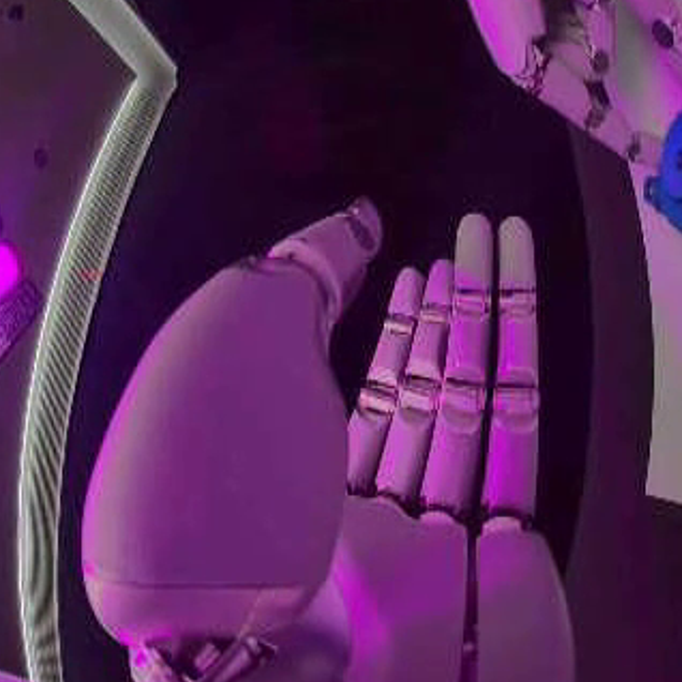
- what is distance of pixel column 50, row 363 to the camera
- About 0.697m
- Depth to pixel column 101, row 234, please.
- About 0.892m
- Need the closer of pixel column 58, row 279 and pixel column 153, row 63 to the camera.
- Pixel column 58, row 279
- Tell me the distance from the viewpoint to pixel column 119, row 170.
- About 0.959m
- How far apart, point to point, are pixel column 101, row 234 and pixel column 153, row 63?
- About 0.906m
